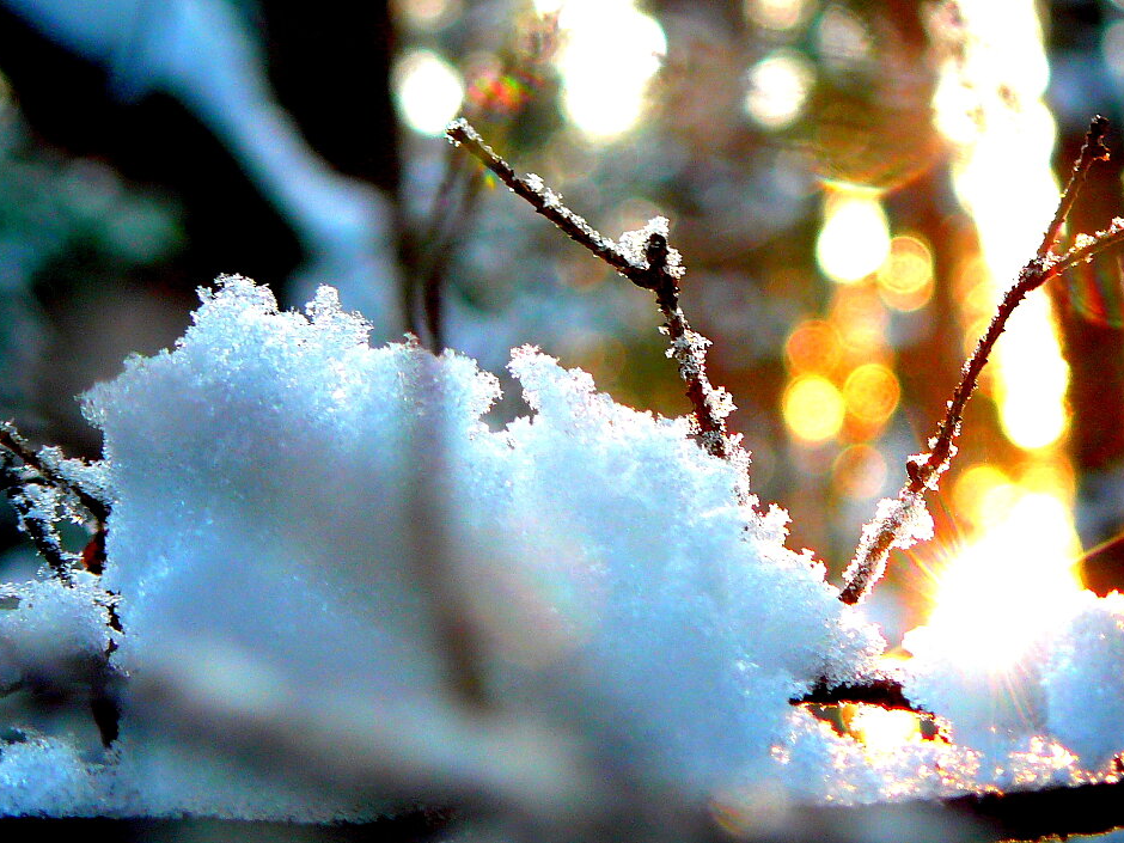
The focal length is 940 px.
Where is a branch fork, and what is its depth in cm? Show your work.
Pixel: (951, 426)
Edges: (843, 598), (1106, 121)
Apparent size = √((1106 - 843)² + (598 - 121)²) = 545 px
True size ≈ 6.0 cm
Depth = focal length × true size / apparent size = 940 × 6.0 / 545 = 10.3 cm
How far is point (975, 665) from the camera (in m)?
0.09
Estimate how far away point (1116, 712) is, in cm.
8.0
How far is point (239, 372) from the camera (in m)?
0.08
